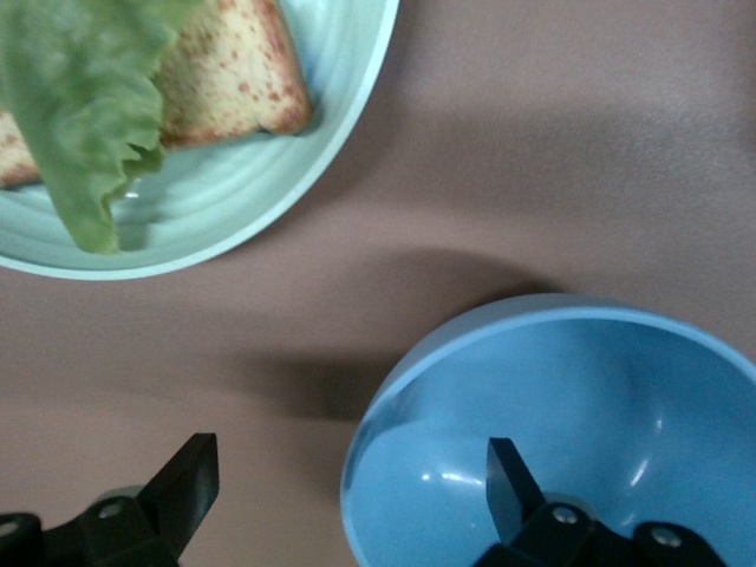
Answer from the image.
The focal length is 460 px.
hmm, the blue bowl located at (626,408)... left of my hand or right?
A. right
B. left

A

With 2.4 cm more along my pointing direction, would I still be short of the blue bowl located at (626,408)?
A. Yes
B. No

B

